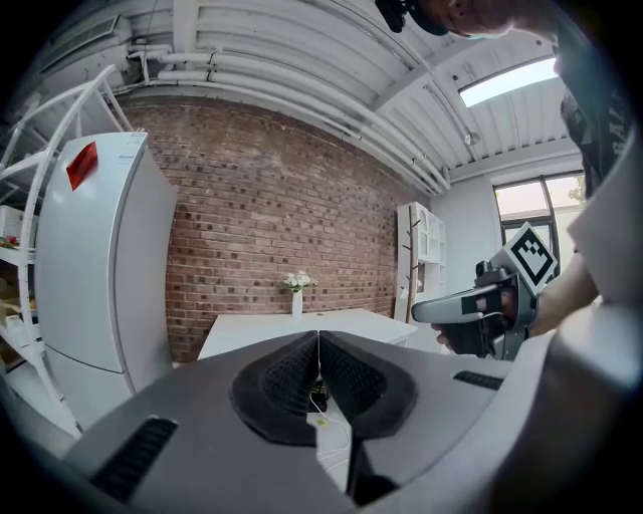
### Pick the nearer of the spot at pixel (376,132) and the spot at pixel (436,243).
spot at pixel (376,132)

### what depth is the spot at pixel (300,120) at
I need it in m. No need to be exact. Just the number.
1.2

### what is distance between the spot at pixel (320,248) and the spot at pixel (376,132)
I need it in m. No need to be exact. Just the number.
1.4

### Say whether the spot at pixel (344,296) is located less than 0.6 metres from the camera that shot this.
no

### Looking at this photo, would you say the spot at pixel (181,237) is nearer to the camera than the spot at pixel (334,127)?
yes

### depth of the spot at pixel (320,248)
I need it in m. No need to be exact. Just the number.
1.3

